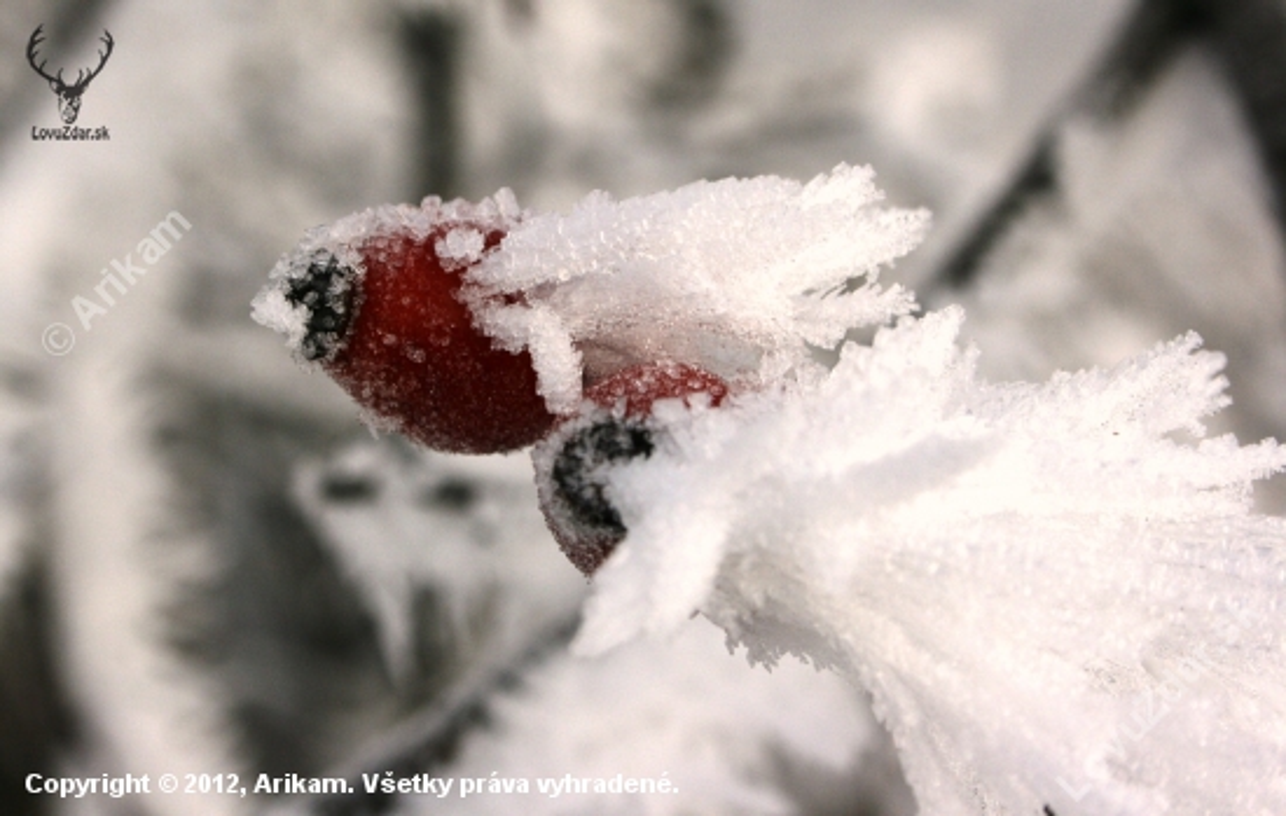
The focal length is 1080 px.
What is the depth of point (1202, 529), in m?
0.055
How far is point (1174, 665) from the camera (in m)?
0.054
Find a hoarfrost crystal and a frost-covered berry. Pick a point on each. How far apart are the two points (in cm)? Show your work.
Hoarfrost crystal: at (693, 279), depth ≈ 5.5 cm
Frost-covered berry: at (410, 326), depth ≈ 5.5 cm
Difference in the image plane ≈ 1.5 cm
Depth difference = 5.5 − 5.5 = 0.0 cm
Straight-line distance = √(difference in the image plane² + depth difference²) = √(1.5² + 0.0²) = 1.5 cm
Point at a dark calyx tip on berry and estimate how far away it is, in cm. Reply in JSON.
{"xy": [590, 464], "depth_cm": 5.0}
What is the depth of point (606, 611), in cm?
4.3
